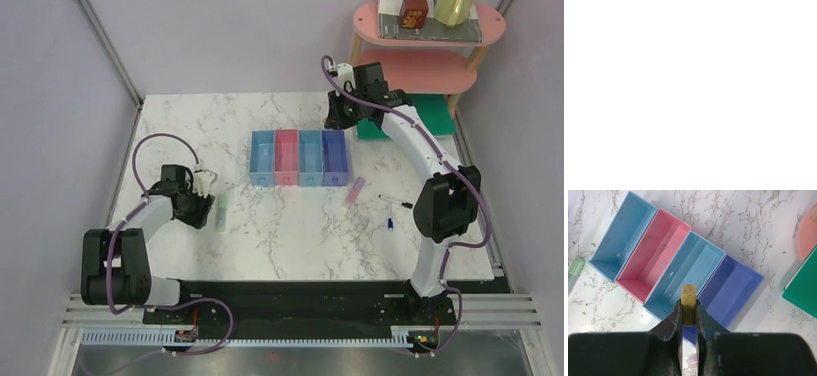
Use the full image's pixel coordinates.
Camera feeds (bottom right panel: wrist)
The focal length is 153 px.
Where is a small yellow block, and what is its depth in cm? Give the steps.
Location: (688, 300)
Edges: (687, 326), (689, 284)
Span in the image = √((689 − 687)² + (326 − 284)²) = 42 px
Real span ≈ 3.9 cm
Distance from the camera = focal length × real span / span in the image = 153 × 3.9 / 42 = 14.2 cm
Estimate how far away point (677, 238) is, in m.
0.342
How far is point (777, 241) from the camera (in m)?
0.304
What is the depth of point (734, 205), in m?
0.318
